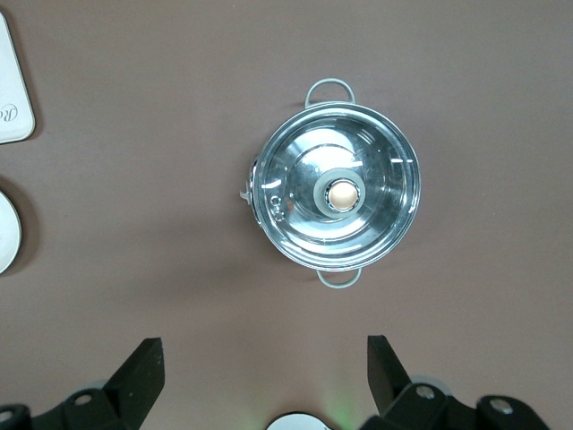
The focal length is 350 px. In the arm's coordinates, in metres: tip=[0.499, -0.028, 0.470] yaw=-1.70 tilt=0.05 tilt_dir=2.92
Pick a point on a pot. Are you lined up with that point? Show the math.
Pot: at (333, 192)
Going straight down, the gripper lands at: (279, 218)
Gap right in the image ≈ 0.070 m
Gap up in the image ≈ 0.042 m
Image right, in the arm's axes = (cos(yaw), sin(yaw)) = (cos(-1.70), sin(-1.70)) = (-0.129, -0.992)
Image up, in the arm's axes = (-sin(yaw), cos(yaw)) = (0.992, -0.129)
Move = gap right × image right + gap up × image up = 0.070 × (-0.129, -0.992) + 0.042 × (0.992, -0.129) = (0.033, -0.075) m
New position = tip + move = (0.499, -0.028) + (0.033, -0.075) = (0.532, -0.103) m
Distance to move = √(0.033² + (-0.075)²) = 0.082 m
Lined up (within 0.02 m)? 0.082 ≥ 0.02, so no
